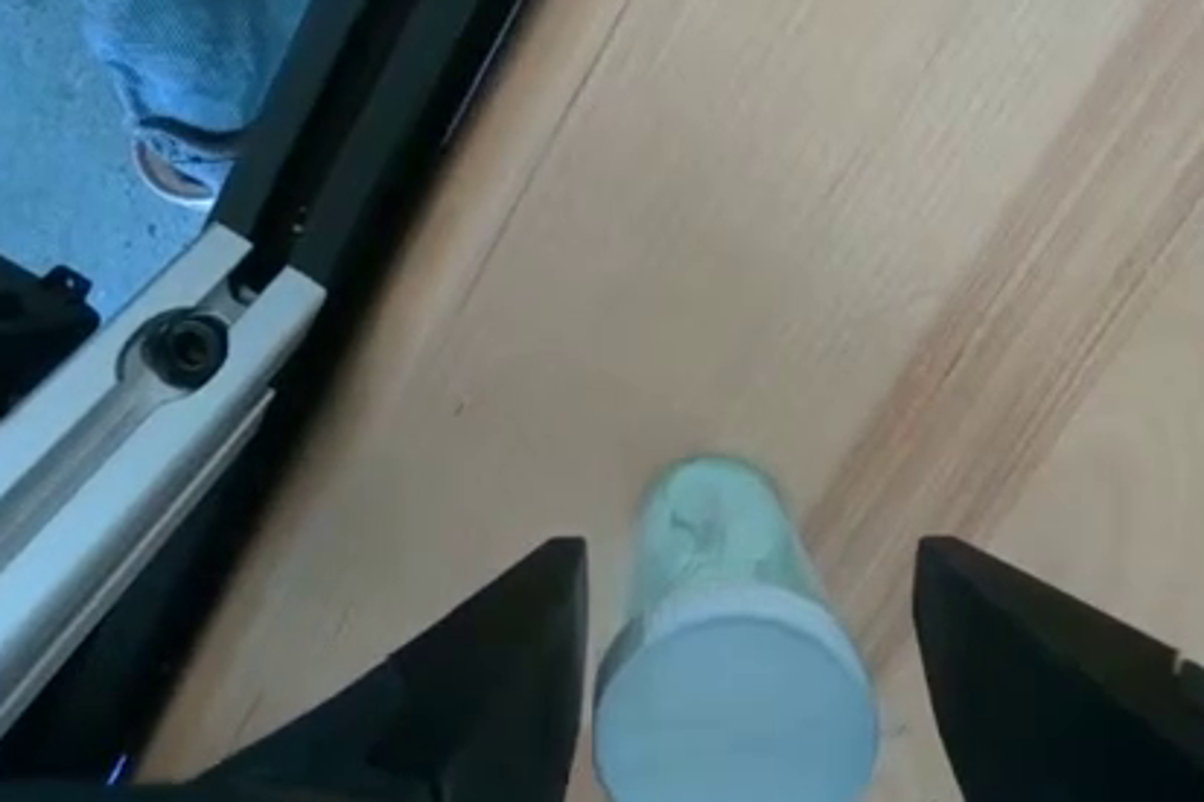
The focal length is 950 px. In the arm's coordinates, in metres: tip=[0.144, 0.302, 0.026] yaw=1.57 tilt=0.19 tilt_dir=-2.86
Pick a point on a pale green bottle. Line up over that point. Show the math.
Pale green bottle: pixel (715, 625)
Where the gripper would land: (771, 578)
Error right in the image ~ -0.006 m
Error up in the image ~ 0.005 m, after correcting for the viewing angle (in raw pixels, the point is below the landing spot)
Image right, in the arm's axes = (cos(yaw), sin(yaw)) = (cos(1.57), sin(1.57)) = (0.001, 1.000)
Image up, in the arm's axes = (-sin(yaw), cos(yaw)) = (-1.000, 0.001)
Move = error right * image right + error up * image up = -0.006 * (0.001, 1.000) + 0.005 * (-1.000, 0.001) = (-0.005, -0.006) m
Target = tip + move = (0.144, 0.302) + (-0.005, -0.006) = (0.139, 0.296) m
Length of the move = sqrt((-0.005)**2 + (-0.006)**2) = 0.008 m
Lined up to begin with (within 0.02 m)? 0.008 < 0.02, so yes
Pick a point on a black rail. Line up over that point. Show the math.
Black rail: pixel (357, 103)
Where the gripper would land: (771, 578)
Error right in the image ~ -0.059 m
Error up in the image ~ 0.058 m
Image right, in the arm's axes = (cos(yaw), sin(yaw)) = (cos(1.57), sin(1.57)) = (0.001, 1.000)
Image up, in the arm's axes = (-sin(yaw), cos(yaw)) = (-1.000, 0.001)
Move = error right * image right + error up * image up = -0.059 * (0.001, 1.000) + 0.058 * (-1.000, 0.001) = (-0.058, -0.059) m
Target = tip + move = (0.144, 0.302) + (-0.058, -0.059) = (0.086, 0.243) m
Length of the move = sqrt((-0.058)**2 + (-0.059)**2) = 0.083 m
Lined up to begin with (within 0.02 m)? 0.083 >= 0.02, so no
